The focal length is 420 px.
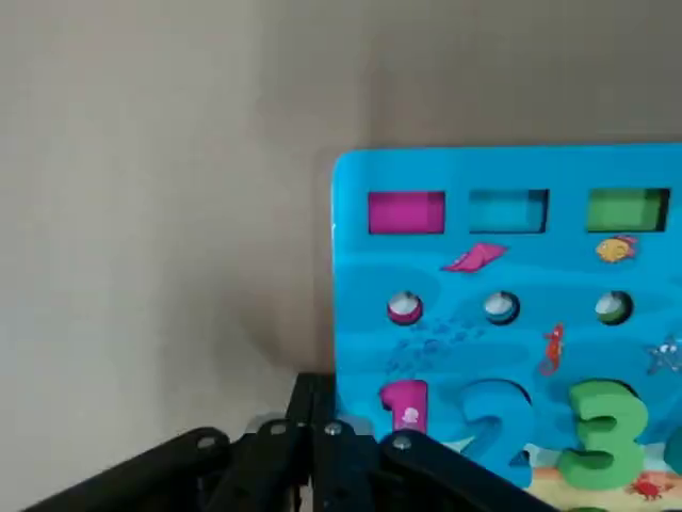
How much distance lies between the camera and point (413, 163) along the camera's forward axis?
0.129 metres

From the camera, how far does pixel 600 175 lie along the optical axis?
12.8 cm

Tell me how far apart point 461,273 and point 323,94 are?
0.074 m

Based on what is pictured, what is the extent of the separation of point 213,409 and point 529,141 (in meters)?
0.150

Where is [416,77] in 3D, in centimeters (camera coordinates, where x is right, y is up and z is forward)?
(2.4, 5.9, 13.2)

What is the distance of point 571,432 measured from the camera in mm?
149

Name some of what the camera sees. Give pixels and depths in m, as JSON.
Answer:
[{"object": "toy board", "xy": [448, 300], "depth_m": 0.138}]

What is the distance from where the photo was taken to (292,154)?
0.139 metres

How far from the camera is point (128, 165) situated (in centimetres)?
14.1

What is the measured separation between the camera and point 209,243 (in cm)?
14.8

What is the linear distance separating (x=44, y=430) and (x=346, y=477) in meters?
0.151

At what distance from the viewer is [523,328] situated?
0.460 ft

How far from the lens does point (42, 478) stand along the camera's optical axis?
17.2 cm

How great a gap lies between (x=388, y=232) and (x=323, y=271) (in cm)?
2.8

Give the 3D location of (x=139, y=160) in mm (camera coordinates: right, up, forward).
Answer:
(-70, 35, 140)
